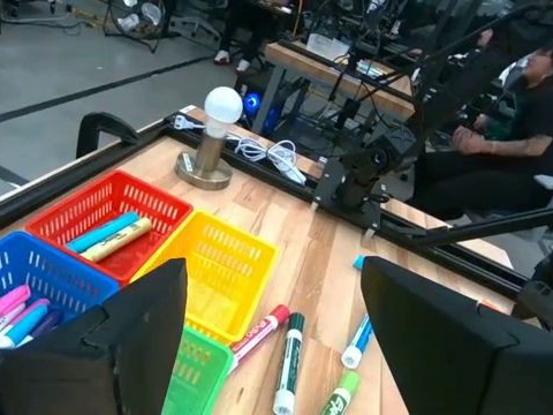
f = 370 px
**Exercise: find the lateral displacement from the fingertips to the pink marker near 279,315.
(A) left: 2.8 centimeters (B) right: 2.8 centimeters**
B

**Need the left-right offset of the blue marker near 112,226 wrt the fingertips.
(A) right: 16.9 centimeters (B) left: 16.9 centimeters**
B

**sideways move needed to align with the yellow basket near 230,258?
(A) left: 2.8 centimeters (B) right: 2.8 centimeters**
A

**how much to nudge the hand left or right for the green basket near 202,367
(A) right: 4.7 centimeters (B) left: 4.7 centimeters**
B

**Report the depth value at the yellow basket near 230,258.
(A) 46.4 centimeters (B) 68.1 centimeters (C) 31.6 centimeters**
A

**Would moving the gripper 30 centimeters in its pointing direction leave it still before the green basket near 202,367?
(A) Yes (B) No**
B

**How far left/right must the TCP travel to sit in line with the red basket near 118,195?
(A) left: 17.2 centimeters (B) right: 17.2 centimeters**
A

